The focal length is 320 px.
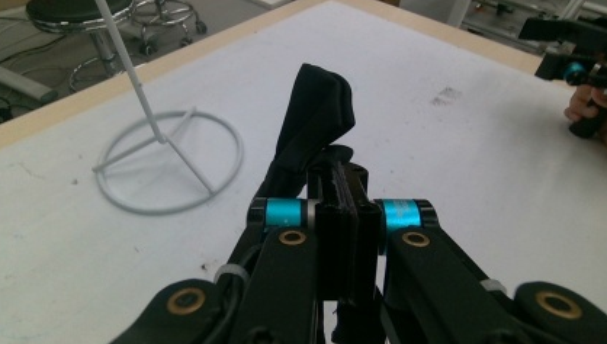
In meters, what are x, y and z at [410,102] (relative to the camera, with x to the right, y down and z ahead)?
(0.133, -0.087, 0.392)

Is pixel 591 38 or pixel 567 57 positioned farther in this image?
pixel 591 38

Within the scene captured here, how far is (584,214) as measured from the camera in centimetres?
29.3

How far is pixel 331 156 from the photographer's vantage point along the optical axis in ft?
0.416

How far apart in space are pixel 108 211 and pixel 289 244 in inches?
10.10

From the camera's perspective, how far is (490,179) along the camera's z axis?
0.315 meters

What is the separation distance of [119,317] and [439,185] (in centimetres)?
28.7

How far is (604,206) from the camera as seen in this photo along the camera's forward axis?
30.1cm

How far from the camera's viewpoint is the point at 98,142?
1.042ft

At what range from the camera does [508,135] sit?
361 mm

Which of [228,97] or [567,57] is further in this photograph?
[228,97]

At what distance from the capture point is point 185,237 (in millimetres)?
254

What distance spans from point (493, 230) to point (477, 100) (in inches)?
7.83

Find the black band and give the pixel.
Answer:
(315, 108)

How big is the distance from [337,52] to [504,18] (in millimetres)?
2267

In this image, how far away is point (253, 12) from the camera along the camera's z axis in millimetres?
2012

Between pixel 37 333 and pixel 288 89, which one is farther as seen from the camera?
pixel 288 89

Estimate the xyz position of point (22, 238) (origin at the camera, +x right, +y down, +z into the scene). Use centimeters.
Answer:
(-22.2, 5.3, 24.5)
